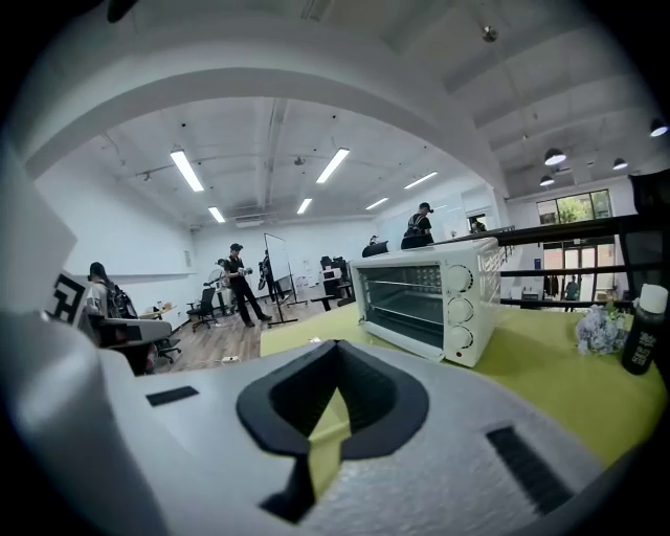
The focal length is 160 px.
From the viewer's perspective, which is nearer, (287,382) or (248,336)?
(287,382)

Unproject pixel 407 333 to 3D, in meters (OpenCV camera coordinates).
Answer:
(0.215, 0.210, 0.437)

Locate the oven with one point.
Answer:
(425, 293)

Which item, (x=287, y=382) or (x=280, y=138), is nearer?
(x=287, y=382)

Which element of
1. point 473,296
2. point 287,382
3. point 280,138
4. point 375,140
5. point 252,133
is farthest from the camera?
point 375,140

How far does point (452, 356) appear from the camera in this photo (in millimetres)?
280

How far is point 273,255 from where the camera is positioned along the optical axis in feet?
9.29

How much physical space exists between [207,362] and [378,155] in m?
5.25

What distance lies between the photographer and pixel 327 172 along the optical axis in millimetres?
2943

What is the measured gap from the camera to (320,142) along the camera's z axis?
9.220 feet

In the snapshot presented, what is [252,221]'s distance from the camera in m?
4.87

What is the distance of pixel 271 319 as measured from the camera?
3.04 meters

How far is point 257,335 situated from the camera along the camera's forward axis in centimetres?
235.6

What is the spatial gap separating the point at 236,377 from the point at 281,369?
0.02m

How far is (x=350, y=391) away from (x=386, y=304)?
0.58 metres

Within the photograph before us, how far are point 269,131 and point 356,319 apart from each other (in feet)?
10.25

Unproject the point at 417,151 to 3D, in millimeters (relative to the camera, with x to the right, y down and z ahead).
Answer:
(2098, -2980, 3360)

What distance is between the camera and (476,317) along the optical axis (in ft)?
0.76
